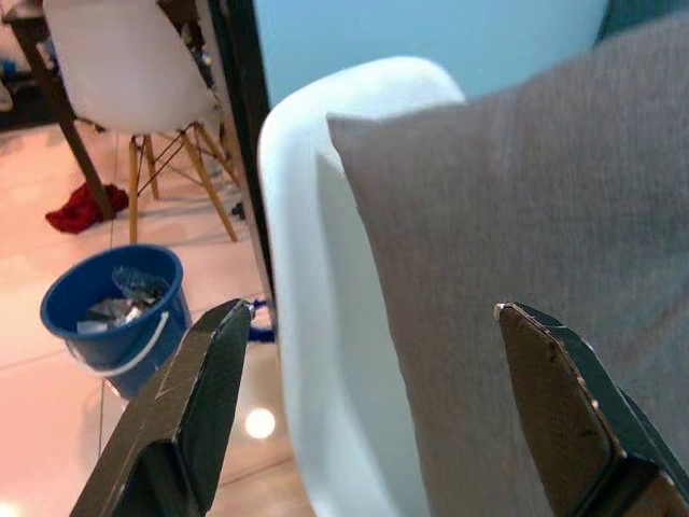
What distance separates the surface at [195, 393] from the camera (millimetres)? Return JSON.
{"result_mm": 73}
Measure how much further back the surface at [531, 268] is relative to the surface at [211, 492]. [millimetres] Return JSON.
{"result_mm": 146}
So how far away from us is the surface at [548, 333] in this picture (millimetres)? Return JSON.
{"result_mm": 88}
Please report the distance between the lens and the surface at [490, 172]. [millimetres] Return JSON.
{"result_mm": 229}
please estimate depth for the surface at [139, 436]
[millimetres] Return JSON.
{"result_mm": 65}
